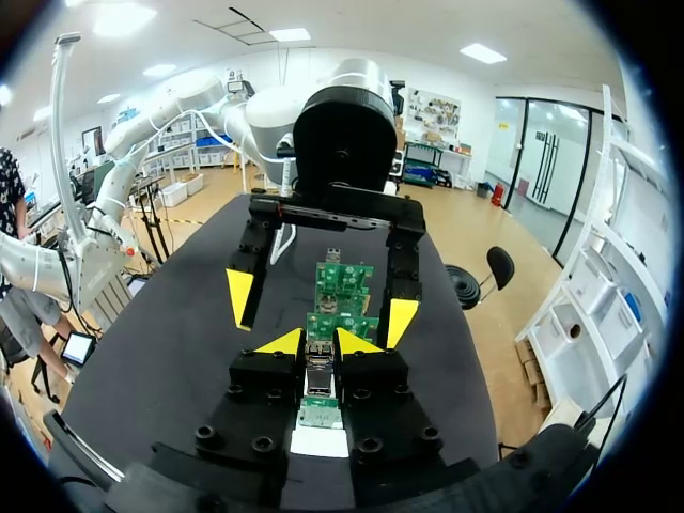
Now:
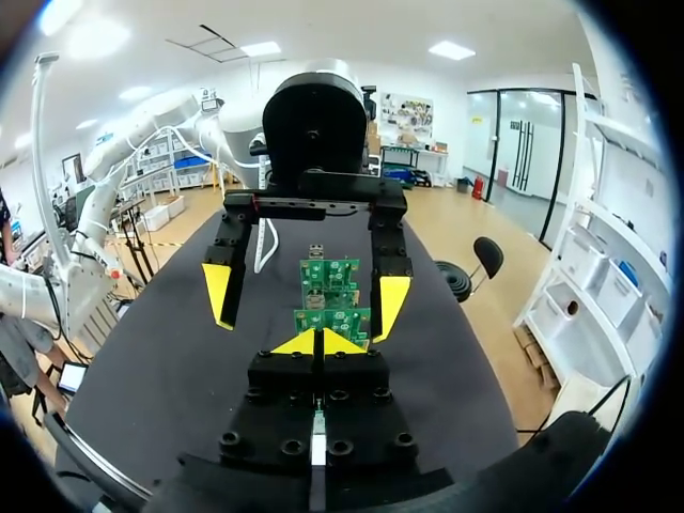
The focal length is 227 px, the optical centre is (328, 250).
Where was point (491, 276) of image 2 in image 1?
[500, 287]
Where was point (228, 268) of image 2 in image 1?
[251, 276]
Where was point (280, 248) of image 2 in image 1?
[297, 240]
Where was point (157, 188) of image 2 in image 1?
[177, 165]
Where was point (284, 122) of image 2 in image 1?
[315, 138]
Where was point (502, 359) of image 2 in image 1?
[500, 371]
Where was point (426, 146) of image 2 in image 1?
[451, 147]
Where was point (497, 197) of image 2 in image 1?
[516, 206]
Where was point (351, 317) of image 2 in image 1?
[359, 325]
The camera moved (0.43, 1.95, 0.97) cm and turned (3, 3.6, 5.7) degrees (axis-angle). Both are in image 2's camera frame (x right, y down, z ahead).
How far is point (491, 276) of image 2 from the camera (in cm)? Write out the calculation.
In image 1: (500, 287)
Lens distortion: too large to triangulate
Depth ≈ 88.0 cm
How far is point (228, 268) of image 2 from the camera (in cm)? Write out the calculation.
In image 1: (251, 276)
Lens distortion: too large to triangulate
Depth ≈ 12.9 cm
